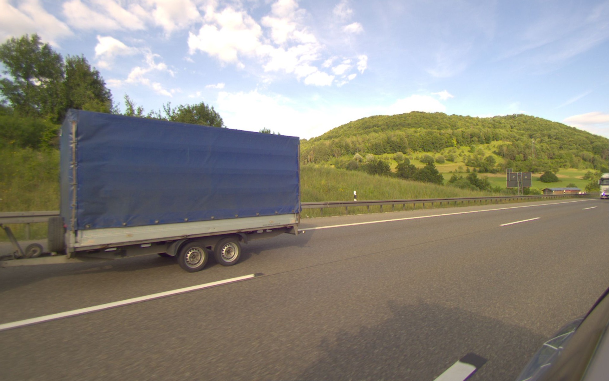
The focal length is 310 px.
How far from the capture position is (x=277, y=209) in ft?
21.5

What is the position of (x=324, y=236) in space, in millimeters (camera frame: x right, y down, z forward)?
(710, 1403, 9207)

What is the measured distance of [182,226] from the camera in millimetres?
5319

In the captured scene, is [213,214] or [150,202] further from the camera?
[213,214]

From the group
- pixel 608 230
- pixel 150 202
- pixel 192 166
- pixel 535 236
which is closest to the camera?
pixel 150 202

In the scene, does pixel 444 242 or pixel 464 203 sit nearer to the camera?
pixel 444 242

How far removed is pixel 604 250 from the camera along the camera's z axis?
7401 mm

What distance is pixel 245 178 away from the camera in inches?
239

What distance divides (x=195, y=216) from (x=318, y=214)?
1147 cm

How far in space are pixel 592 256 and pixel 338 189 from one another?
17575mm

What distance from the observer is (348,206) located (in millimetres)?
18231

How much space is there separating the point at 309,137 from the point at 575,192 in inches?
2519

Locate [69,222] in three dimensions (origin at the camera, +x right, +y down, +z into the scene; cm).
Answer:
(-367, 54, 500)

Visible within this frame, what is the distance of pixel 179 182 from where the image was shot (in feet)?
17.3

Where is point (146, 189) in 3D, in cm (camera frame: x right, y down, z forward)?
(-242, 4, 495)

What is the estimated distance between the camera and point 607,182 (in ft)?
157

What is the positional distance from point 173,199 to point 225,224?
3.53 ft

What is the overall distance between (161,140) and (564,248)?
9303 millimetres

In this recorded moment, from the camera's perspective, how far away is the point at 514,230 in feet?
36.0

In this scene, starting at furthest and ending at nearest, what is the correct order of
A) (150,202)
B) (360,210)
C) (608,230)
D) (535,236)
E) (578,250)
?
1. (360,210)
2. (608,230)
3. (535,236)
4. (578,250)
5. (150,202)

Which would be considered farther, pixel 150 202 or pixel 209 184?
pixel 209 184

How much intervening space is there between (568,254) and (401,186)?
75.8 ft

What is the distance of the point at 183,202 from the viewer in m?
5.32
